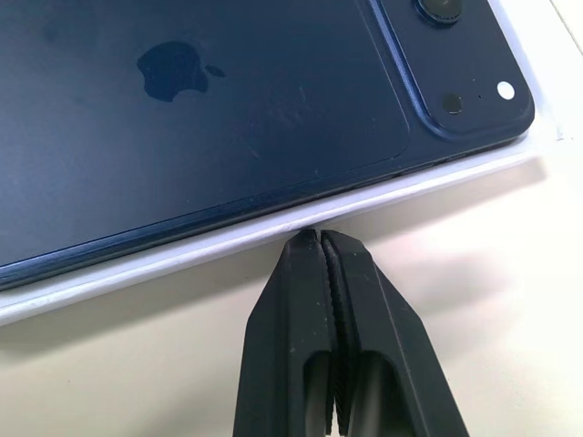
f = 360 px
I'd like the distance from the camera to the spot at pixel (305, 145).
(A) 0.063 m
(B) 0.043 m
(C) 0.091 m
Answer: C
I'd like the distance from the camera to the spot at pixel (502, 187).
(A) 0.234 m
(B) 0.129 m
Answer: B
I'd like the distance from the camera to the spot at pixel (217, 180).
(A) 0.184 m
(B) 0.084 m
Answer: B
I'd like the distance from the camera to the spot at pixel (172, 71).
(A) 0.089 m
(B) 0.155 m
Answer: A
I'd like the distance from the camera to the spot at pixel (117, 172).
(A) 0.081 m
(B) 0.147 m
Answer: A
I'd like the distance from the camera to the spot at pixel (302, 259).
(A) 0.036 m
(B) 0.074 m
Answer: B
